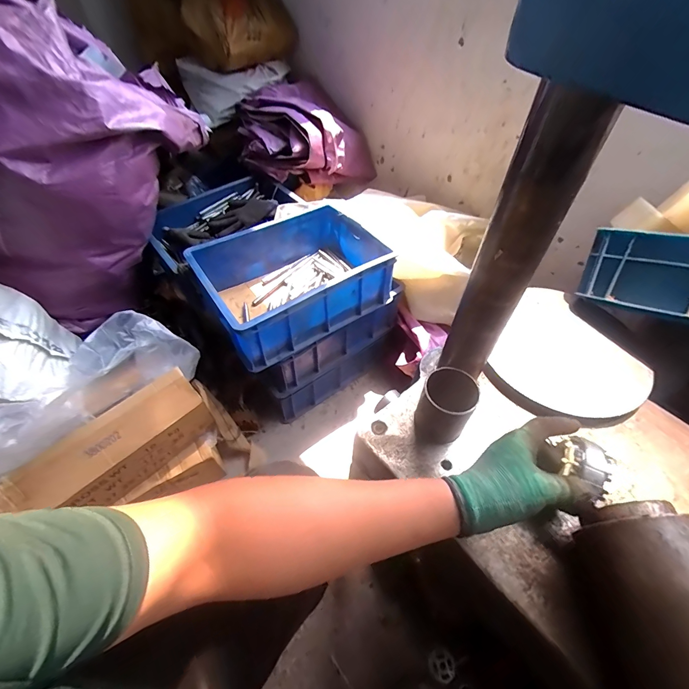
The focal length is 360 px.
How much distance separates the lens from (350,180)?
1.154m

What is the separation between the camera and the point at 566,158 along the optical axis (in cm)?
29.5

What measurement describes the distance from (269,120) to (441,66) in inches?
18.24

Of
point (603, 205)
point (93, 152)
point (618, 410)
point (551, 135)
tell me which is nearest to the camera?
point (551, 135)

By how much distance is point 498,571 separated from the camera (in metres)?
0.400

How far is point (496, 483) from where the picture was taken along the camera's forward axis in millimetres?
353

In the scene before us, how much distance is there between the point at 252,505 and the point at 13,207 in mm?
772

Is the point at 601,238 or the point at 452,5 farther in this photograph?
the point at 452,5

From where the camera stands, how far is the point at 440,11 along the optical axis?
32.62 inches

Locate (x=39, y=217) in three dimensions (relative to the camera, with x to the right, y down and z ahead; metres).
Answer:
(-0.595, -0.248, 0.700)

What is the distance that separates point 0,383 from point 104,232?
34.7 centimetres

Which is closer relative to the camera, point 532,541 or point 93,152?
point 532,541

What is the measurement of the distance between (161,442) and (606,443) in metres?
0.791

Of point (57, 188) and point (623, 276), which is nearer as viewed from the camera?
point (623, 276)

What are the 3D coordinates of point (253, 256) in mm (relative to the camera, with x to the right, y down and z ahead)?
(-232, -223, 916)

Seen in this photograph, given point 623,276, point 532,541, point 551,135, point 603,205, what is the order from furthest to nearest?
point 603,205 > point 623,276 > point 532,541 > point 551,135

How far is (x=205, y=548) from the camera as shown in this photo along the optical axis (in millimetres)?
308

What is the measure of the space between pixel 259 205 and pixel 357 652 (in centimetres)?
107.4

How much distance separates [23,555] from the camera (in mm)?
210

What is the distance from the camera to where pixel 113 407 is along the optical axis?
690 mm

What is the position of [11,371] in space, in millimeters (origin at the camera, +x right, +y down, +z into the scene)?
(-645, 52, 696)

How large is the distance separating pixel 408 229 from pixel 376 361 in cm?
39.0

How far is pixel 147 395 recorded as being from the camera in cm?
72.0
